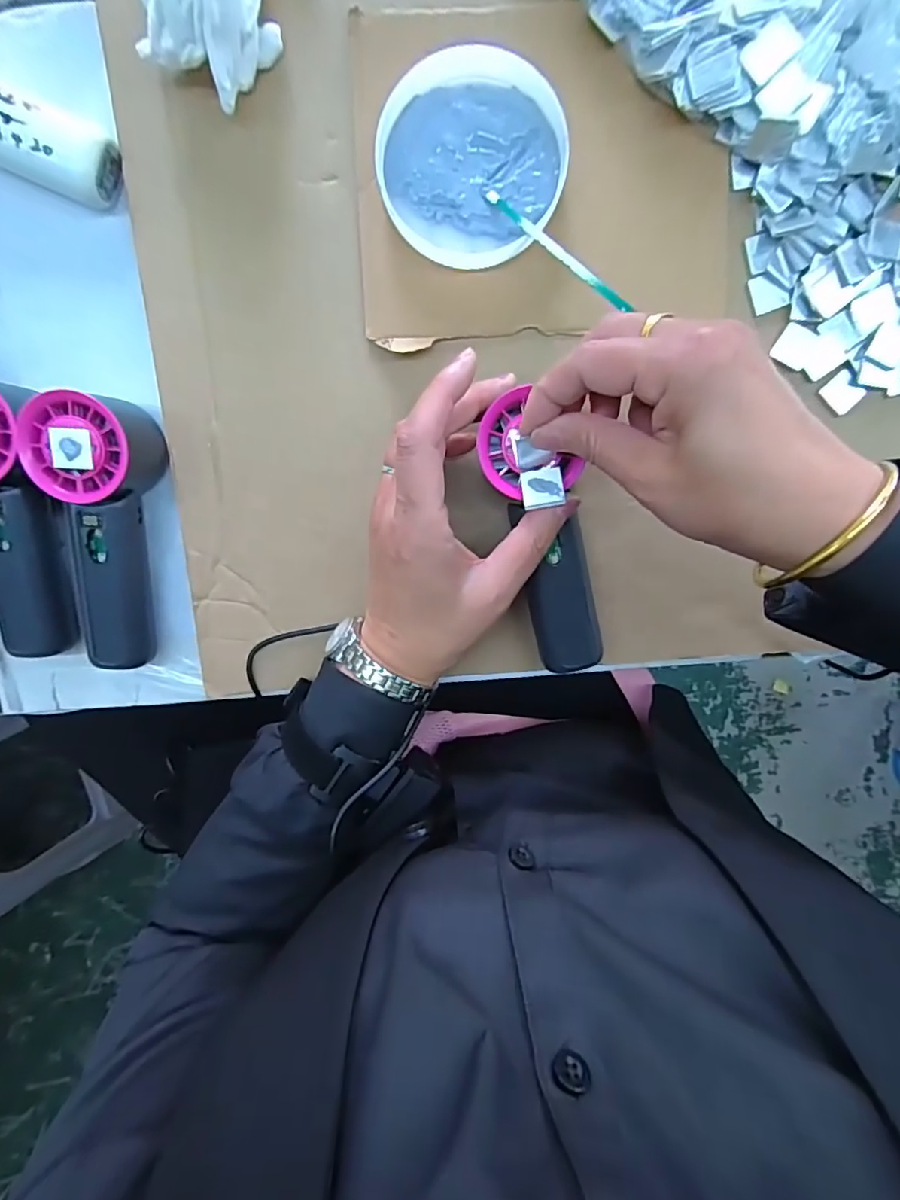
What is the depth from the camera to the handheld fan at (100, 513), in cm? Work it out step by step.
Edges: (51, 390), (147, 664)
True size across the line of sight ≈ 16.8 cm
Size in the image = √((147 - 51)² + (664 - 390)²) = 290 px
Focal length ≈ 560 px
Depth = focal length × true size / size in the image = 560 × 16.8 / 290 = 32.4 cm
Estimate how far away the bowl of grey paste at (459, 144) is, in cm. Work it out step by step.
Edges: (471, 44), (471, 270)
True size across the line of sight ≈ 12.4 cm
Size in the image = 270 - 44 = 226 px
Depth = focal length × true size / size in the image = 560 × 12.4 / 226 = 30.7 cm
